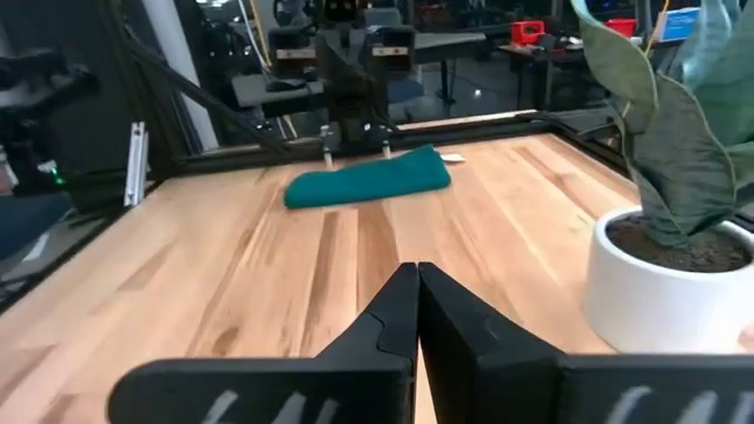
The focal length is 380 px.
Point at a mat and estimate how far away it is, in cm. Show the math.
Pixel: (371, 184)
Endpoints: (285, 194), (445, 165)
Size in the image = √((445 − 285)² + (194 − 165)²) = 163 px
Physical size ≈ 24.3 cm
Distance = focal length × physical size / size in the image = 380 × 24.3 / 163 = 56.7 cm
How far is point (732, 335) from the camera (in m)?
0.239
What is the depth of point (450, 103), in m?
3.373
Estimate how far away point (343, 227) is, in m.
0.464
